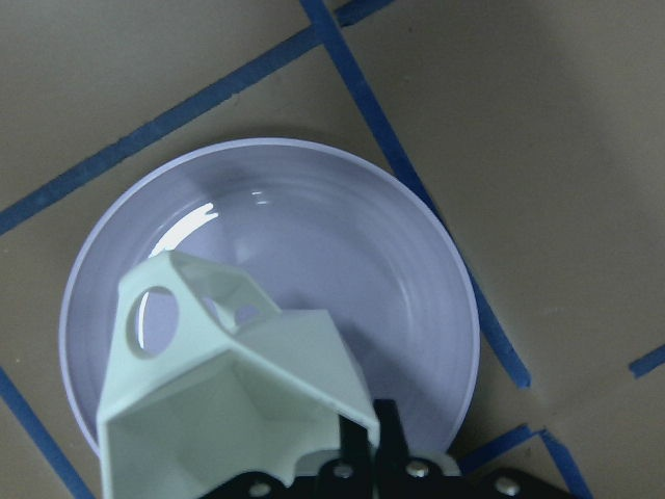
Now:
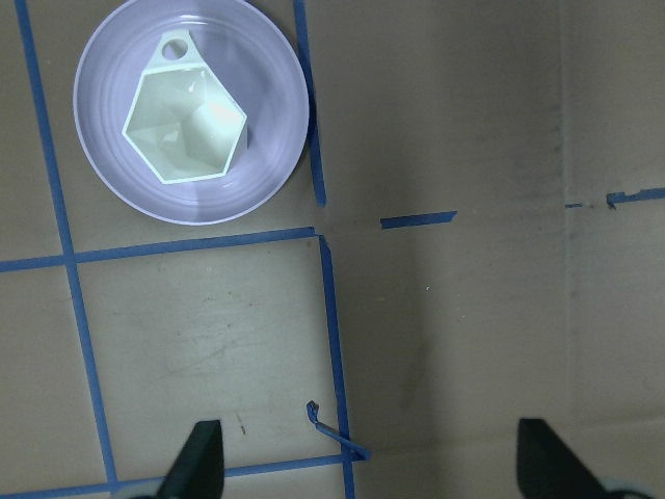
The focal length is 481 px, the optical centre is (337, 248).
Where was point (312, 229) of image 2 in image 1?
[524, 428]
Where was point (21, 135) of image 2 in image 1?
[32, 485]
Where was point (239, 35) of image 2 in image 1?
[292, 193]
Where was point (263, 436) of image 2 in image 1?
out of view
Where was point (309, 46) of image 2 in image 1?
[405, 155]
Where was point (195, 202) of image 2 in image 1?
hidden
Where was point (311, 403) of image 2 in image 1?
out of view
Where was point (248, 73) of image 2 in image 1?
[330, 242]
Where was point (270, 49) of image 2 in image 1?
[352, 193]
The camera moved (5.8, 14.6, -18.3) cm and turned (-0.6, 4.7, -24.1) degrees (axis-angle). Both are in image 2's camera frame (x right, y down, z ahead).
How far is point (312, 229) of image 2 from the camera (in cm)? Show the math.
Same point in image 1: (524, 428)
Lens distortion: small
With the camera's turn undone = (524, 428) rotated by (0.6, -4.7, 24.1) degrees = (395, 470)
Shift in y = 470 - 229 = 241 px
Pixels from centre = 470 - 248 = 222 px
Depth = (focal length * move down - pixels from centre * move ahead) / shift = (481 * 14.6 - 222 * (-18.3)) / 241 = (7022.6 - (-4062.6)) / 241 = 11085.2 / 241 = 46.0 cm
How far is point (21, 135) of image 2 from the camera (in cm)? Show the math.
Same point in image 1: (32, 485)
Lens distortion: small
With the camera's turn undone = (32, 485) rotated by (0.6, -4.7, 24.1) degrees = (-100, 332)
Shift in y = 332 - 135 = 197 px
Pixels from centre = 332 - 248 = 84 px
Depth = (focal length * move down - pixels from centre * move ahead) / shift = (481 * 14.6 - 84 * (-18.3)) / 197 = (7022.6 - (-1537.2)) / 197 = 8559.8 / 197 = 43.5 cm
